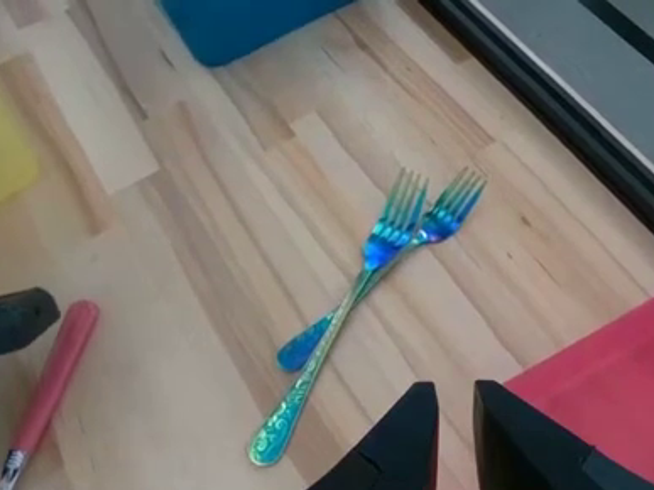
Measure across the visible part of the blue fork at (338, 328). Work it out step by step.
Physical size ≈ 21.7 cm
Edge pixels: (263, 466), (421, 179)
Size in pixels = √((421 - 263)² + (466 - 179)²) = 328 px
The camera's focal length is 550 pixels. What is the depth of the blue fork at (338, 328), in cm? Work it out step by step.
Distance from the camera = focal length × physical size / size in pixels = 550 × 21.7 / 328 = 36.4 cm
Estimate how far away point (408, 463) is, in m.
0.07
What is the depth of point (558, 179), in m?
0.39
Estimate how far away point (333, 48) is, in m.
0.44
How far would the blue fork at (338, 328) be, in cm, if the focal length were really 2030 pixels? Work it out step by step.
Distance from the camera = focal length × physical size / size in pixels = 2030 × 21.7 / 328 = 134.3 cm
